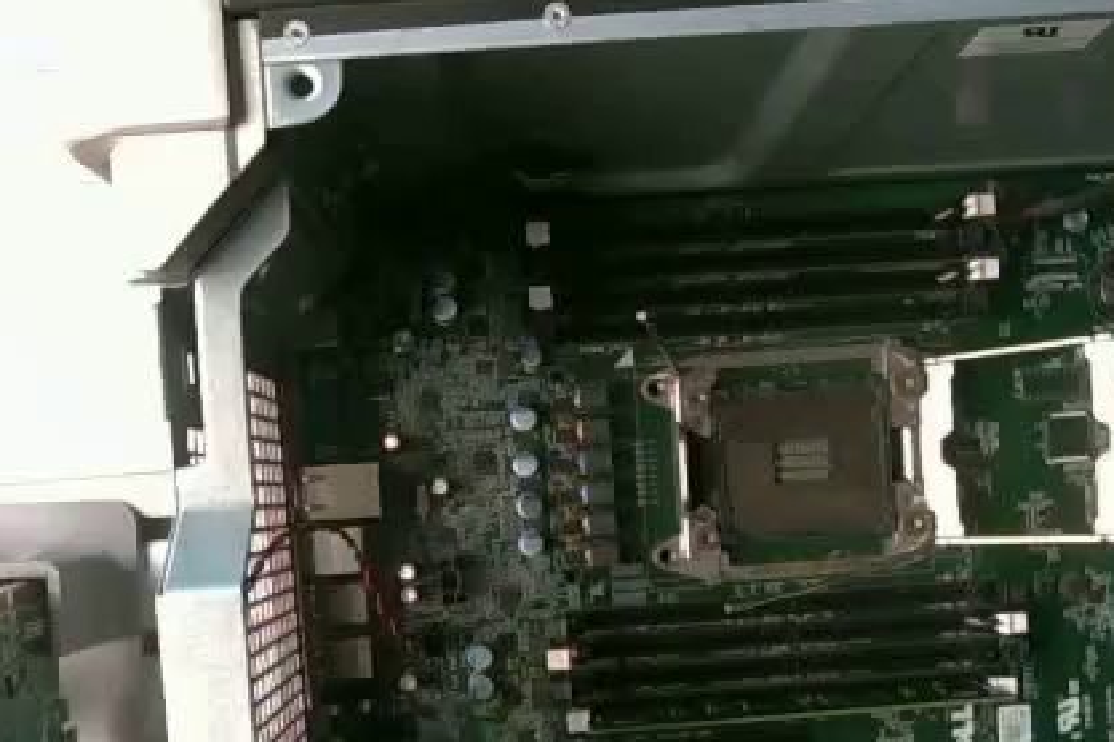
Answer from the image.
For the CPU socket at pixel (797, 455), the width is 8.0 centimetres.
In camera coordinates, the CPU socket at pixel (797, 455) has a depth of 35.1 centimetres.
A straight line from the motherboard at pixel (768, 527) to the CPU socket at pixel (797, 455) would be 2.6 centimetres long.
